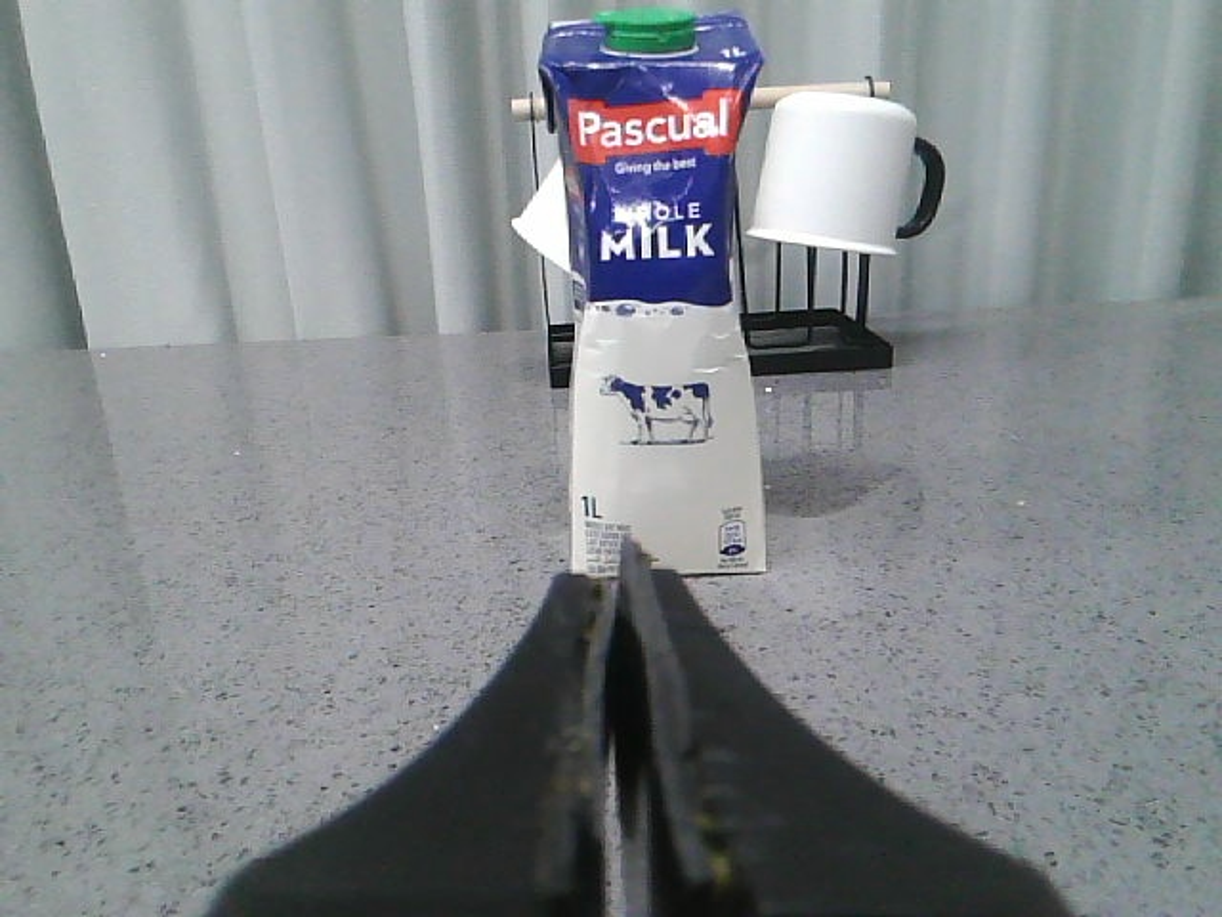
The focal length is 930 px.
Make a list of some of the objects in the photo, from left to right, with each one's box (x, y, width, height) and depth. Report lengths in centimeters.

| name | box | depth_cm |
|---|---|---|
| white mug | [512, 160, 59, 113] | 56.2 |
| black metal rack | [529, 118, 365, 270] | 68.5 |
| milk carton | [540, 8, 226, 567] | 29.8 |
| white mug | [748, 92, 197, 162] | 54.9 |

